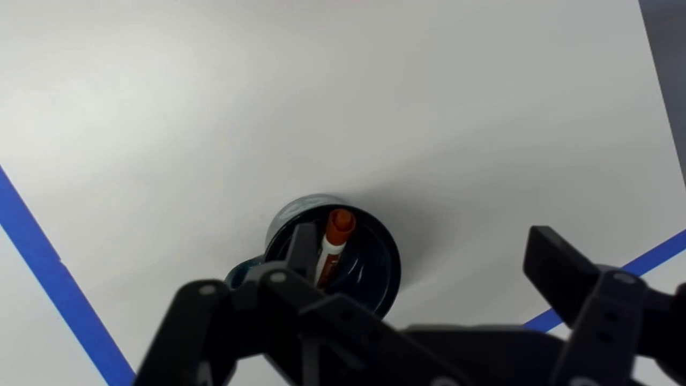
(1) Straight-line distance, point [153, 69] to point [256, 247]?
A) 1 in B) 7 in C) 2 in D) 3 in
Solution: B)
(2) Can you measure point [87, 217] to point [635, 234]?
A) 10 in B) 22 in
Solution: B)
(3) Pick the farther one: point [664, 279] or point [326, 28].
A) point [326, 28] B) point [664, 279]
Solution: B)
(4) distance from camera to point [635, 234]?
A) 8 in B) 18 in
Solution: B)
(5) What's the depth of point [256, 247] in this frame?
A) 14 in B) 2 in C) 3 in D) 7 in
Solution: A)
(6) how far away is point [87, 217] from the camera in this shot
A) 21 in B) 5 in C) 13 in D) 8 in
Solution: C)
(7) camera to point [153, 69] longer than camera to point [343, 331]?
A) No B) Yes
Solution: B)
